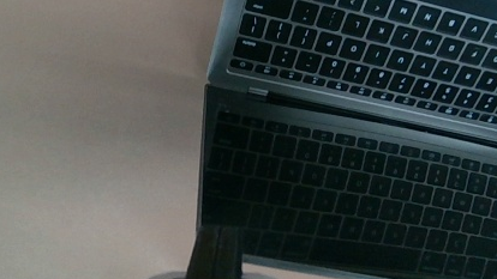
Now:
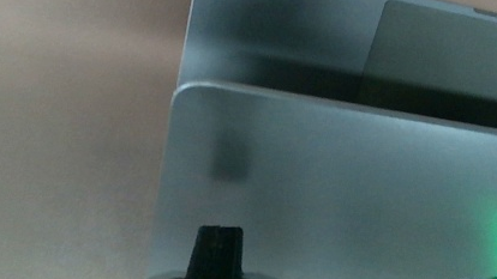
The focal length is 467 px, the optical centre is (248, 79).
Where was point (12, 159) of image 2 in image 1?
out of view
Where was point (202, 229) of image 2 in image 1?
on the gripper
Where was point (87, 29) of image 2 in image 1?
out of view
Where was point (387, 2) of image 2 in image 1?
out of view
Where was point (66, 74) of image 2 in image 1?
out of view
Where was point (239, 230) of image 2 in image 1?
on the gripper
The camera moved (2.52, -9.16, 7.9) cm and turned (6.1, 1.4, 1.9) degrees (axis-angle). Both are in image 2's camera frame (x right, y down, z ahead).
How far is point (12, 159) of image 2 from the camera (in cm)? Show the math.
Same point in image 1: out of view, so can't triangulate
Estimated depth: about 23.2 cm
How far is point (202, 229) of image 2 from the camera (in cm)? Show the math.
Same point in image 1: it moves with the camera, so can't triangulate
Estimated depth: about 15.8 cm
